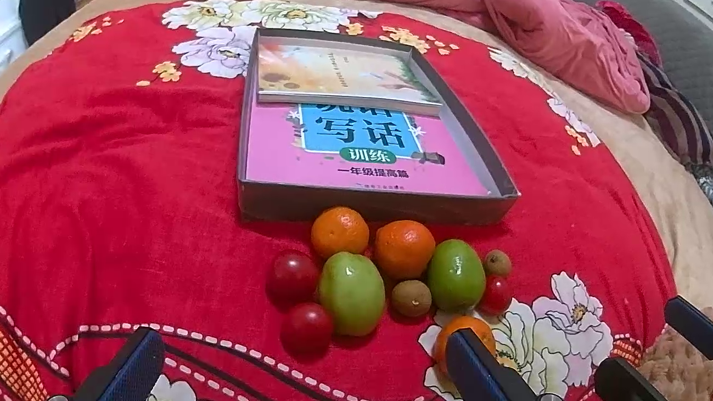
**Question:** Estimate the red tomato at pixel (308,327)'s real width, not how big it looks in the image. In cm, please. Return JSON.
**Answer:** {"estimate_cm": 2.8}

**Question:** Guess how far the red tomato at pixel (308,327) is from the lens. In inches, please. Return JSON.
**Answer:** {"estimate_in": 7.2}

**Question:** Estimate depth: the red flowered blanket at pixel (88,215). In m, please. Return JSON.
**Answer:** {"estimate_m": 0.214}

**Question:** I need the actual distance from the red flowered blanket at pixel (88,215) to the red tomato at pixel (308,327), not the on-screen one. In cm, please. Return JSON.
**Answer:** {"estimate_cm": 17.9}

